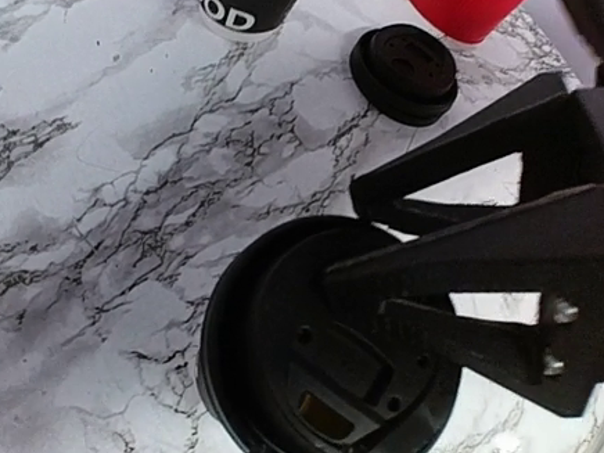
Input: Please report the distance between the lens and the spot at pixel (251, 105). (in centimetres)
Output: 29.6 centimetres
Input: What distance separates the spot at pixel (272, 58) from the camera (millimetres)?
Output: 318 millimetres
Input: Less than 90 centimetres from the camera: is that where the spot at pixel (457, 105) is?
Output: yes
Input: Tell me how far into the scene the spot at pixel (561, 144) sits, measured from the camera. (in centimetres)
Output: 12.5 centimetres
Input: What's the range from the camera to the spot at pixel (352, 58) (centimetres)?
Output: 34.2 centimetres
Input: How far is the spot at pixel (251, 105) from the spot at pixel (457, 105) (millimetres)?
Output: 188 millimetres
